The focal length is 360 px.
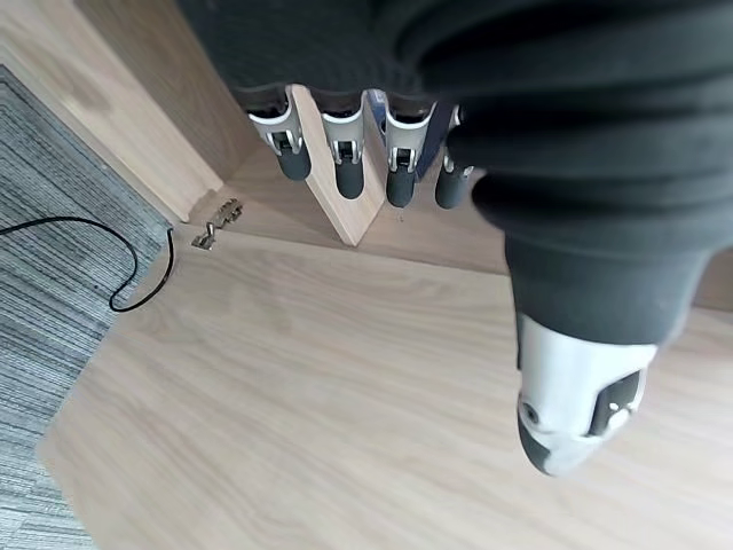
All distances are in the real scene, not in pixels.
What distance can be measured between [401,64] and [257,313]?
0.452 meters

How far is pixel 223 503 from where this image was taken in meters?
0.389

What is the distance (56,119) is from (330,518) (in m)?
0.656

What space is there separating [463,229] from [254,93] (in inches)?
13.45

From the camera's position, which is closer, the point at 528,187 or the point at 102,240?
the point at 528,187

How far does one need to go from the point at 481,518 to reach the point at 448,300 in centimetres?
19.7

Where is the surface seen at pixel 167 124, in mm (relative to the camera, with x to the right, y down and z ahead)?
(-338, -280, 590)

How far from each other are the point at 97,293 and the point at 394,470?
0.590 meters

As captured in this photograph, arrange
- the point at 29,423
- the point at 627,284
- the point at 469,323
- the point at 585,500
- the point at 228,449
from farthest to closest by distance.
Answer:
the point at 29,423 → the point at 228,449 → the point at 469,323 → the point at 585,500 → the point at 627,284

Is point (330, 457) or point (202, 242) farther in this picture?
point (202, 242)

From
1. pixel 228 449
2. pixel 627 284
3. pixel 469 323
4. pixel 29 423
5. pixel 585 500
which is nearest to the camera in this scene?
pixel 627 284

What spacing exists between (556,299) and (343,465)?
339 mm

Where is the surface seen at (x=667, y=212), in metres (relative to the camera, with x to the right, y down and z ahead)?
(0.042, -0.012, 0.051)

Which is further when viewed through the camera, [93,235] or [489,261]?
[93,235]

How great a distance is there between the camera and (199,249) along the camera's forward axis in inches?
23.15

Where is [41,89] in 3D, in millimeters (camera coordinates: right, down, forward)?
(-439, -271, 470)

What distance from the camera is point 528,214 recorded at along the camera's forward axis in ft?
0.211

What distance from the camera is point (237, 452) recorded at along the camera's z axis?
40.7cm

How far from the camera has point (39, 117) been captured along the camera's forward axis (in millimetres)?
507

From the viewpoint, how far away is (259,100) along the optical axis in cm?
11.9

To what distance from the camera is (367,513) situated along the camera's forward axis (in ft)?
1.080

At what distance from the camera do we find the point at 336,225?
17.37 inches

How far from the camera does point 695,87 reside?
0.043m
